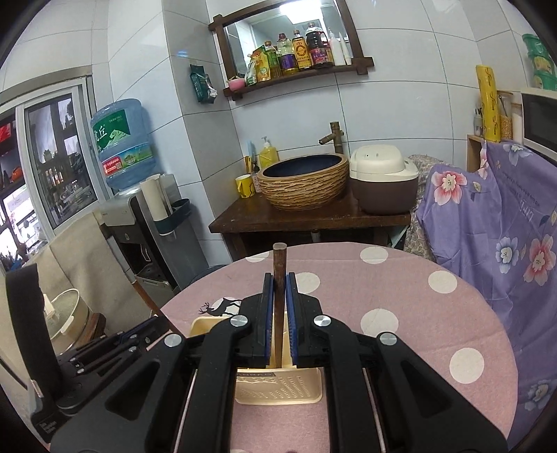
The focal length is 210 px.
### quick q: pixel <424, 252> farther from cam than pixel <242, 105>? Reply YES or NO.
NO

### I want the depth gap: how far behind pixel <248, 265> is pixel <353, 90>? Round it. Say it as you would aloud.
Twenty-seven centimetres

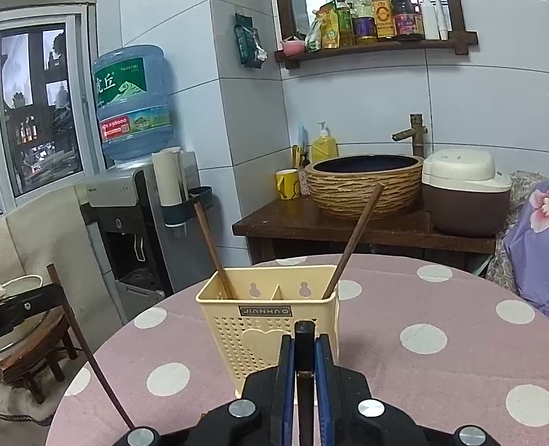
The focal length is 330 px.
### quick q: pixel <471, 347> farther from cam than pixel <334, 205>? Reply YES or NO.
NO

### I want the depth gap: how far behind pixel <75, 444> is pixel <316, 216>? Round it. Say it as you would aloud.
Seventy-one centimetres

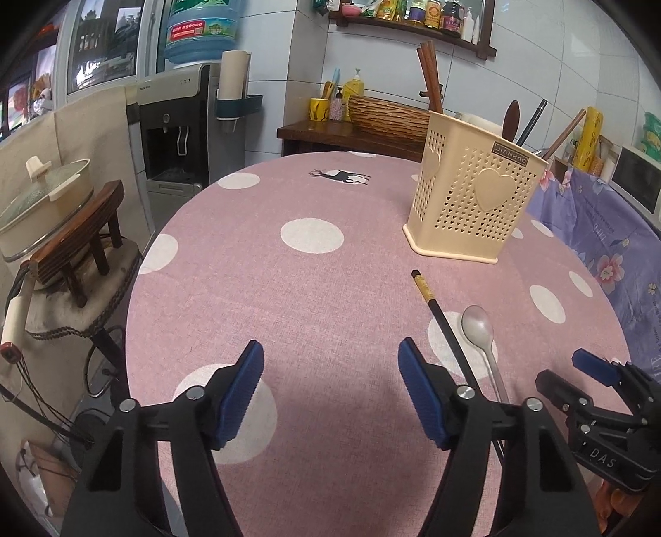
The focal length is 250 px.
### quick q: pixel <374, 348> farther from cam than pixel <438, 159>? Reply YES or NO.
NO

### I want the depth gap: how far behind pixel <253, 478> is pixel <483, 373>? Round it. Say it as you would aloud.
Seven centimetres

